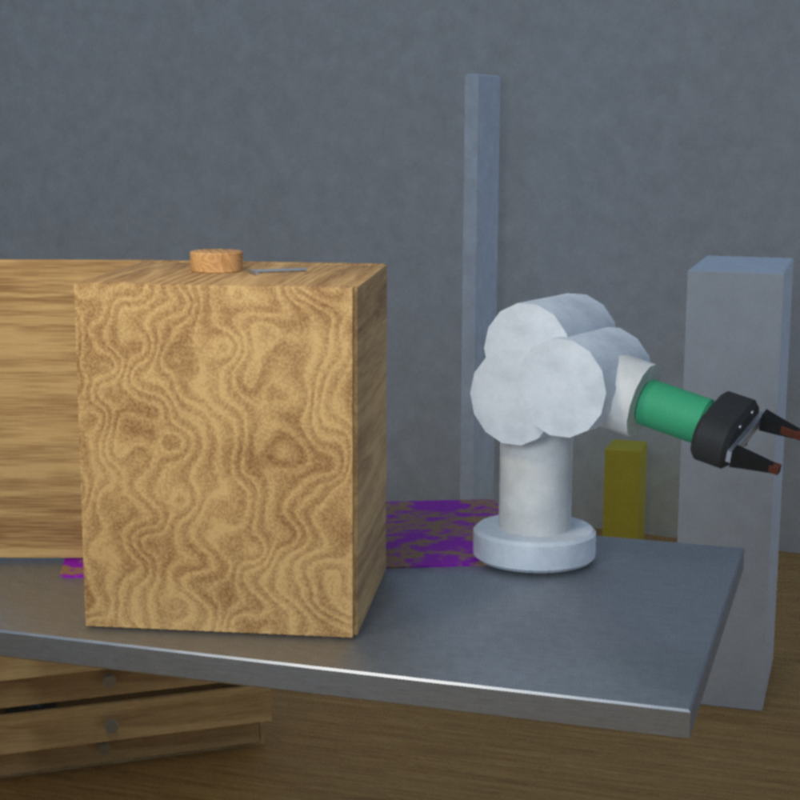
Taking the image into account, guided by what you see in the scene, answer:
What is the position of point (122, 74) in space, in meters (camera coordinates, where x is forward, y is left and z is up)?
(5.520, 0.992, 1.161)

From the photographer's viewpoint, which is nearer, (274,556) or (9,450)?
(274,556)

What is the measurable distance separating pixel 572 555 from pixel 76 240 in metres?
4.297

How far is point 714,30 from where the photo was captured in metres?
4.584

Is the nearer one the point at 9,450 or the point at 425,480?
the point at 9,450

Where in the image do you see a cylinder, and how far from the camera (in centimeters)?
(216,261), 157.7 centimeters

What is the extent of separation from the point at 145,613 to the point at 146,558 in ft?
0.187

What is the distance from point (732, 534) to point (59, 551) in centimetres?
199.9

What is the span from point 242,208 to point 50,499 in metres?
3.720

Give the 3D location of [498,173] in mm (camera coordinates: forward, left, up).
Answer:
(4713, -299, 691)

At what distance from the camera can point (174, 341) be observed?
1482 mm

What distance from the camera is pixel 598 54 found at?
186.94 inches

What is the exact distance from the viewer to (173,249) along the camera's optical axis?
5.546m

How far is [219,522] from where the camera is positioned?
59.45 inches

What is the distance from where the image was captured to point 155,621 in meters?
1.537

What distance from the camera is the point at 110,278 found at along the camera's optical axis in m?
1.533

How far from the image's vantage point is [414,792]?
305.4 centimetres
